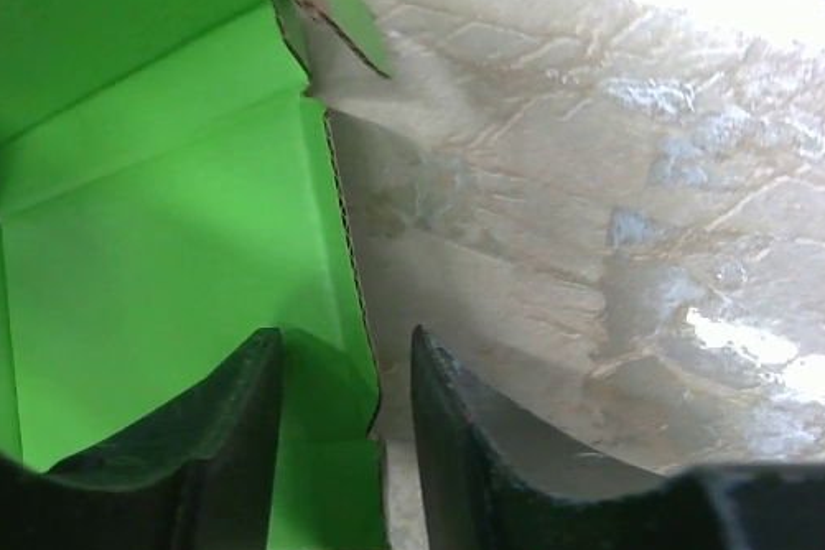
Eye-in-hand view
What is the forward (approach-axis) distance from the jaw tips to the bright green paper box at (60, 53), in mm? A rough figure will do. 65 mm
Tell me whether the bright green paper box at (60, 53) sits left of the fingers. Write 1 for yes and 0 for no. 1
